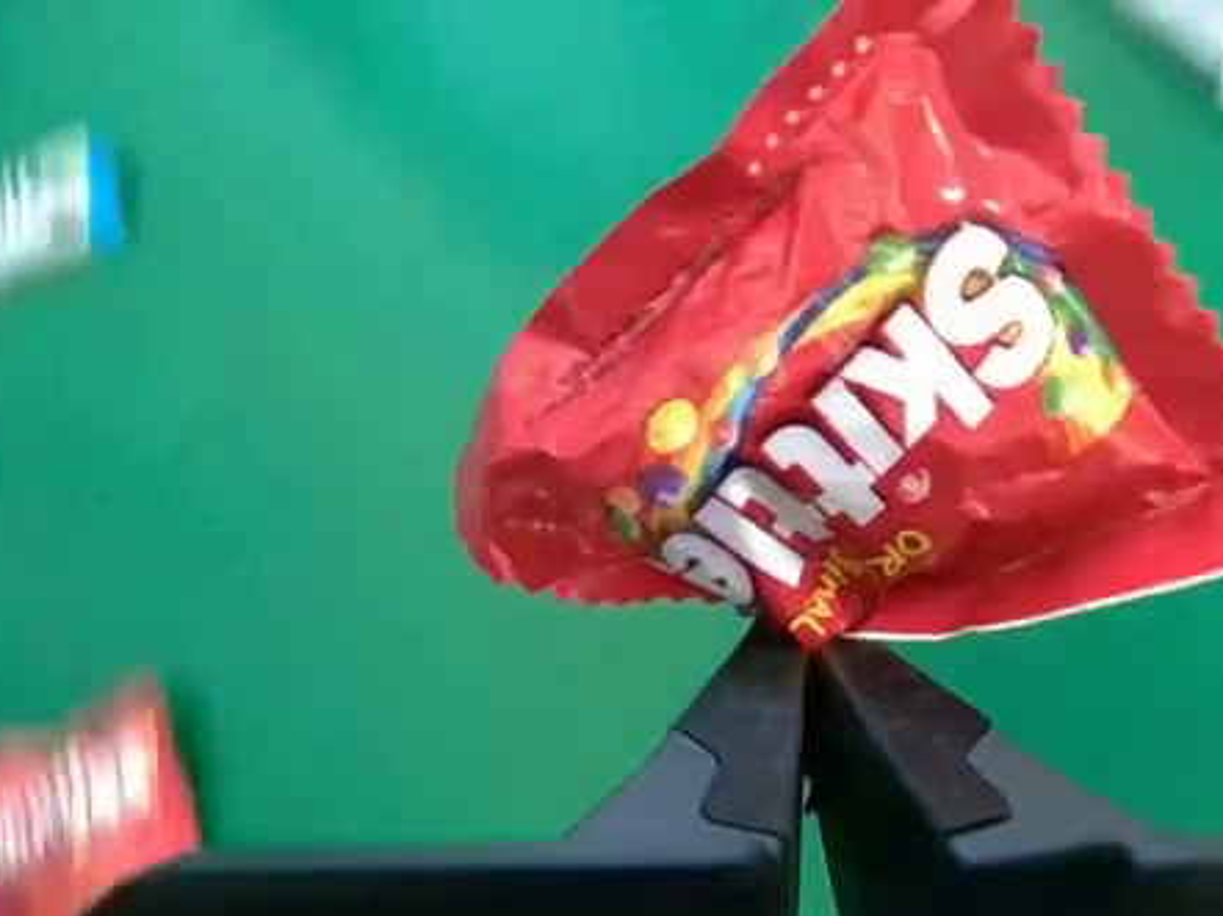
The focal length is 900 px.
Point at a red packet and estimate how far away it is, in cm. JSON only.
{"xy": [872, 413], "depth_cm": 8.7}
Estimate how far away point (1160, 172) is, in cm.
24.1
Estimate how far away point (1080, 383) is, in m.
0.086
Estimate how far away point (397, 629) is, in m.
0.265
